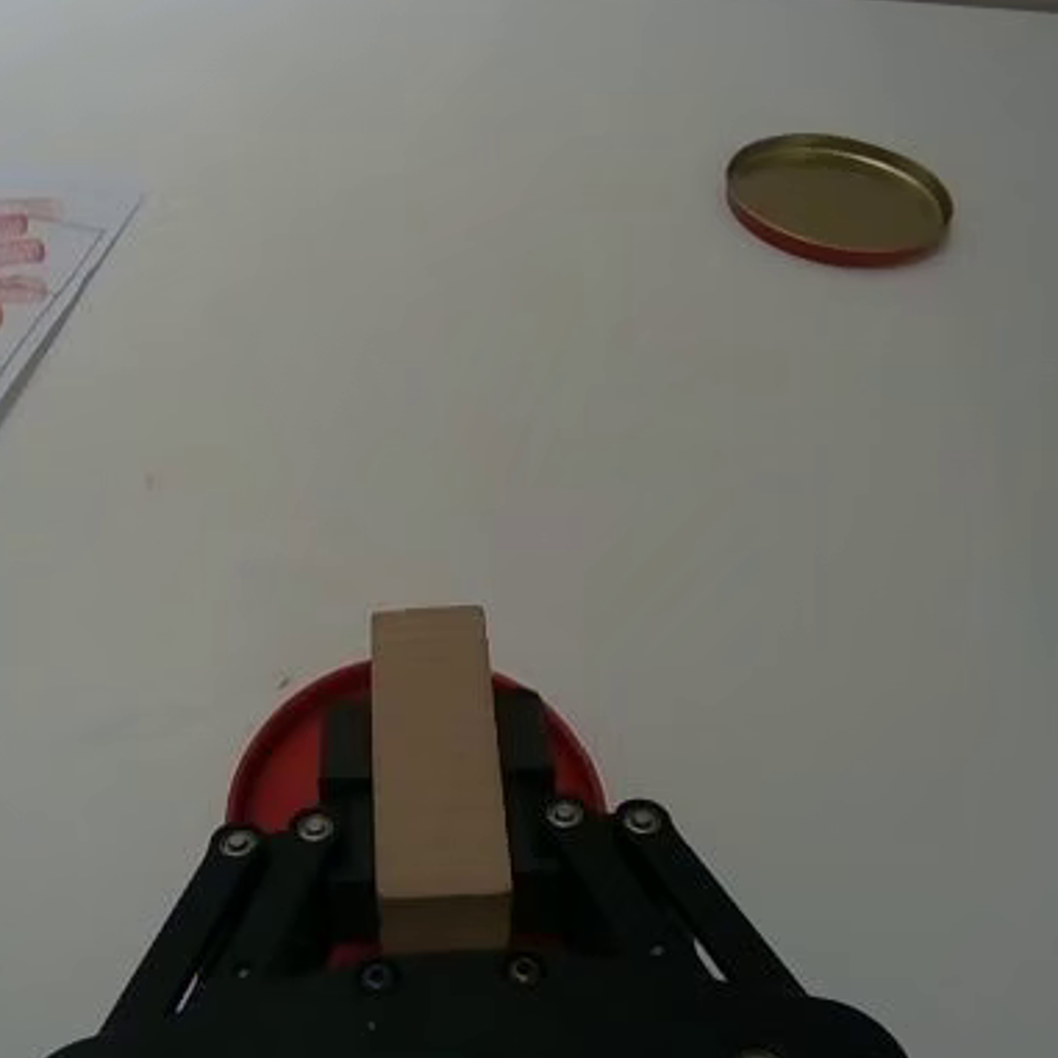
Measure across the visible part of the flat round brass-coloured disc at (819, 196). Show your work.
Real span ≈ 6.4 cm
Endpoints: (726, 178), (950, 223)
Span in the image = √((950 - 726)² + (223 - 178)²) = 228 px
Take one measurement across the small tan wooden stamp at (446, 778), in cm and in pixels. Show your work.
Real span ≈ 1.8 cm
Endpoints: (373, 783), (500, 776)
Span in the image = √((500 - 373)² + (783 - 776)²) = 127 px
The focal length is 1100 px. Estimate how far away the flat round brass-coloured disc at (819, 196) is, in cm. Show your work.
Depth = focal length × real span / span in the image = 1100 × 6.4 / 228 = 30.9 cm
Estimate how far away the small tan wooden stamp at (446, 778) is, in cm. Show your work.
Depth = focal length × real span / span in the image = 1100 × 1.8 / 127 = 15.6 cm
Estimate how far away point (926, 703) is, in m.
0.208
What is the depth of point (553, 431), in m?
0.258
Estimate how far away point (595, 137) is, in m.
0.352
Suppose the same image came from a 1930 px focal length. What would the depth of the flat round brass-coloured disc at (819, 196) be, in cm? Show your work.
Depth = focal length × real span / span in the image = 1930 × 6.4 / 228 = 54.2 cm
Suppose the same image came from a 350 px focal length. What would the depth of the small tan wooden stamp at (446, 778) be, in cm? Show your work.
Depth = focal length × real span / span in the image = 350 × 1.8 / 127 = 5.0 cm
